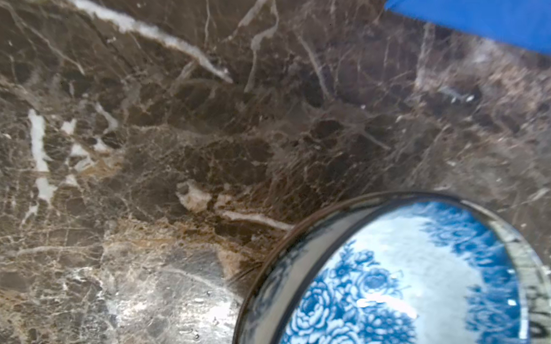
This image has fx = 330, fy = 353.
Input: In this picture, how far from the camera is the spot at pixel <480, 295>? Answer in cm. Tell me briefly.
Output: 13.2 cm or so.
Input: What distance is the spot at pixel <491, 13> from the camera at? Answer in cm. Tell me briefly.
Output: Approximately 15.3 cm.
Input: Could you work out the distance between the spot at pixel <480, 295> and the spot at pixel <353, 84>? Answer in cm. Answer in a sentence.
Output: I get 10.1 cm.
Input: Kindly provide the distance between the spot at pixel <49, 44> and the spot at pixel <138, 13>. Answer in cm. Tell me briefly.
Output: About 4.2 cm.
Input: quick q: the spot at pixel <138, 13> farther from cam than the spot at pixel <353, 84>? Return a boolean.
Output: false
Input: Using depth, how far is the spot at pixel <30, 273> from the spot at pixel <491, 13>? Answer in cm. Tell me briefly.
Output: roughly 23.5 cm
